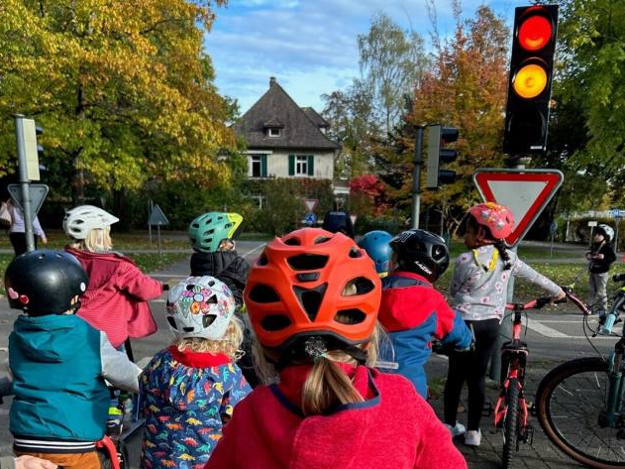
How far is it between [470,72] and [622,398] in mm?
17770

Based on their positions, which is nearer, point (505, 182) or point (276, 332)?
point (276, 332)

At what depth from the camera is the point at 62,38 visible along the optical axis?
15086 mm

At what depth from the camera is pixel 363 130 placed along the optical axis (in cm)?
5208

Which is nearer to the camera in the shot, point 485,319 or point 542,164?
point 485,319

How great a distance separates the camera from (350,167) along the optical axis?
179 ft

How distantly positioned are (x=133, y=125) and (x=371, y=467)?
65.4 ft

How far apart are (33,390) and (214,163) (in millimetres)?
20397

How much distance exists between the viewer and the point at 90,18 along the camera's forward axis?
15.8m

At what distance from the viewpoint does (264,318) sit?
1502mm

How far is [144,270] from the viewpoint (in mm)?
14071

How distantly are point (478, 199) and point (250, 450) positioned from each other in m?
22.7

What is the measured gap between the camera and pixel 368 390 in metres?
1.35

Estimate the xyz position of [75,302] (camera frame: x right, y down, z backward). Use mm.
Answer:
(-1195, 345, -2623)

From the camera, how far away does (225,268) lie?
428 cm

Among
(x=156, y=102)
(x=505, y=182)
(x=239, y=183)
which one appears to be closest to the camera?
(x=505, y=182)

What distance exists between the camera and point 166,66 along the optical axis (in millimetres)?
19017

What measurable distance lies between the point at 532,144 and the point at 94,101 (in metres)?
17.1

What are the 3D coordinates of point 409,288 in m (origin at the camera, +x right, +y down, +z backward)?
(0.56, 0.31, -3.00)

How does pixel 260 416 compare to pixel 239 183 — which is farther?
pixel 239 183

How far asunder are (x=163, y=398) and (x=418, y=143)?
18.0ft

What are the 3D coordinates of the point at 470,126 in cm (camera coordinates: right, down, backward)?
(595, -406, -1965)

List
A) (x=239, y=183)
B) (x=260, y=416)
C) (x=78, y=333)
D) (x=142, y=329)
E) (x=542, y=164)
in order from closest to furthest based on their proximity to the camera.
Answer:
1. (x=260, y=416)
2. (x=78, y=333)
3. (x=142, y=329)
4. (x=542, y=164)
5. (x=239, y=183)
